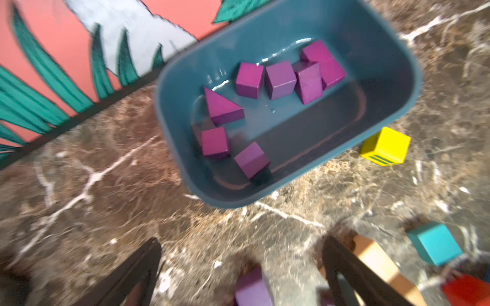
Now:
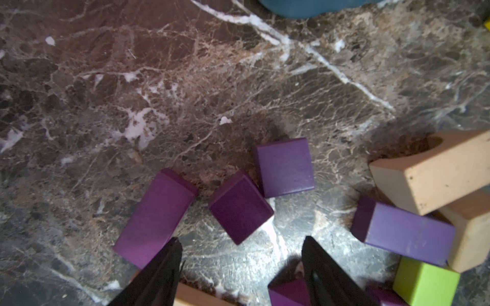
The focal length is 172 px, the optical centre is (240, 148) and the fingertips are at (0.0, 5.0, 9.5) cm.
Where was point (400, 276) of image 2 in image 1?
out of view
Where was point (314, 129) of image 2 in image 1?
[275, 254]
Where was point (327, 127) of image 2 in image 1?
[283, 250]
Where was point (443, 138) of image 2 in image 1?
[355, 243]
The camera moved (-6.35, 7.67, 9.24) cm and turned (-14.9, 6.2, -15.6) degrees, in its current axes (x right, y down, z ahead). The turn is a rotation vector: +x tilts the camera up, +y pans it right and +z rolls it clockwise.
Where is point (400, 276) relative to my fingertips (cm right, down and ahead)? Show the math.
Same point in image 1: out of view, so can't triangulate
Depth: about 12.9 cm
Right of the camera: about 12.1 cm
Down from the camera: about 9.0 cm
Offset = (right, down, depth) - fingertips = (12.1, 9.0, 12.9) - (0.0, 5.0, 9.5) = (12.1, 4.0, 3.4) cm
Would the fingertips close on that exact spot? no
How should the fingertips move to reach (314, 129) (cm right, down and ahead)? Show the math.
Same point in image 1: (275, 254)
Lens distortion: small
Without the rotation = (275, 254) rotated by (14.9, -6.2, 15.6) degrees = (233, 202)
Shift in x = 233 - 314 = -81 px
Pixels from centre = 233 - 240 = -7 px
Depth = (focal length * move right - pixels from centre * move ahead) / shift = (172 * (-6.35) - (-7) * 9.24) / (-81) = (-1092.2 - (-64.68)) / (-81) = -1027.52 / (-81) = 12.7 cm
Right of the camera = (x - centre x) * depth / focal length = (314 - 240) * 12.7 / 172 = 5.5 cm
Down from the camera = (y - centre y) * depth / focal length = (129 - 148) * 12.7 / 172 = -1.4 cm
Offset = (right, down, depth) - fingertips = (5.5, -1.4, 12.7) - (0.0, 5.0, 9.5) = (5.5, -6.4, 3.2) cm
Would the fingertips close on that exact spot? no
